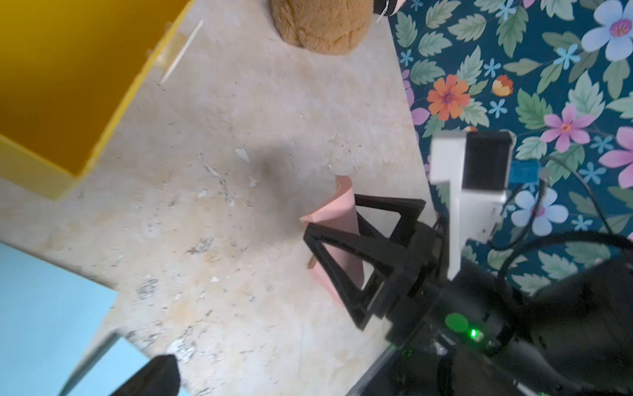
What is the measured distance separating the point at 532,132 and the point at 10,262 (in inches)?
29.41

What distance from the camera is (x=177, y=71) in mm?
292

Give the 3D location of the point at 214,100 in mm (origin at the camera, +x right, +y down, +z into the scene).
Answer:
(-106, -95, 315)

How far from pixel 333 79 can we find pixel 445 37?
0.347m

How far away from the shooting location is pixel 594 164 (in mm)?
527

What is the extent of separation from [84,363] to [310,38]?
0.368m

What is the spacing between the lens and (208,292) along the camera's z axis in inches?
10.71

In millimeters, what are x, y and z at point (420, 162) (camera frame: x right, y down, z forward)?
(226, -72, 645)

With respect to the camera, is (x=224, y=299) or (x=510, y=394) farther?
(x=224, y=299)

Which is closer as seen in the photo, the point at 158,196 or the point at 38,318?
the point at 38,318

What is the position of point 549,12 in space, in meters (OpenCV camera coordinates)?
(0.419, -0.311, 0.527)

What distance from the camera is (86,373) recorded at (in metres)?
0.202

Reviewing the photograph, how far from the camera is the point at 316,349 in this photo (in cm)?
34.8

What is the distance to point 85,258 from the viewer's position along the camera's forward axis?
0.712ft

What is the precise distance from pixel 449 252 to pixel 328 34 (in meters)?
0.286

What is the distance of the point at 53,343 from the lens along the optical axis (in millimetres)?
191

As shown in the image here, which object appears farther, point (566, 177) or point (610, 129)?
point (566, 177)

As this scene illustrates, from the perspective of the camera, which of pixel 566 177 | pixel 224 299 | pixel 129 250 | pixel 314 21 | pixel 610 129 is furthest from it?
pixel 566 177

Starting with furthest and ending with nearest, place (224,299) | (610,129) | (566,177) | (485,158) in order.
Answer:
(566,177) > (610,129) > (224,299) > (485,158)

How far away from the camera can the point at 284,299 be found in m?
0.330

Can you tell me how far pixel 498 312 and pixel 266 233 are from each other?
0.225m

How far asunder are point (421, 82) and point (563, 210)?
386 millimetres

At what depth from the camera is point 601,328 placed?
14.0 cm
